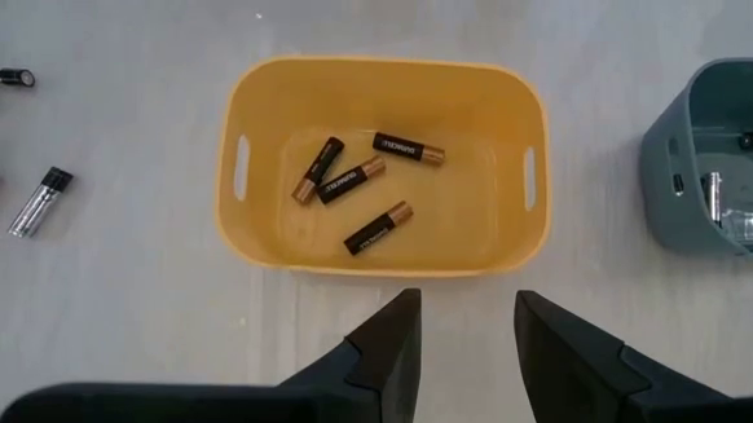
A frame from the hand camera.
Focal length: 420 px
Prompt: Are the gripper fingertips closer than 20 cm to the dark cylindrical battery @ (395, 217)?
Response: Yes

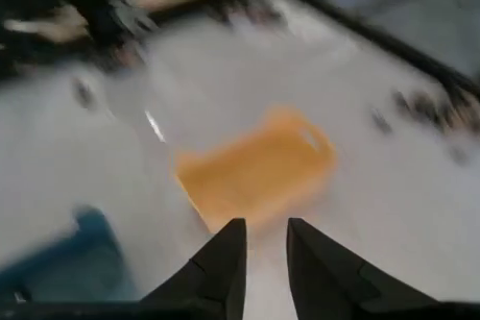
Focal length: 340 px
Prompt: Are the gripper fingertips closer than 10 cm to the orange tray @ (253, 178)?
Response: No

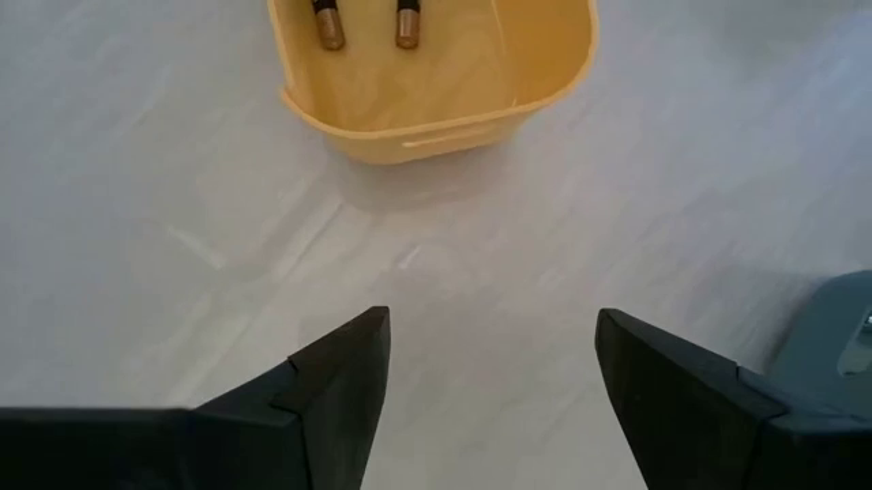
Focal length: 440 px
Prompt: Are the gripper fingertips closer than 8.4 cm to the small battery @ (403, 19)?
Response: No

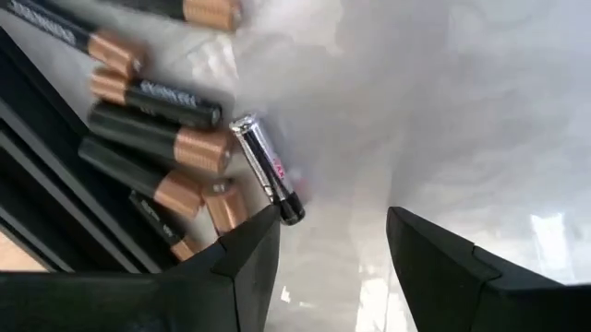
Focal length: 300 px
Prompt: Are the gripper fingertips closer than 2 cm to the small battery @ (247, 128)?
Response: No

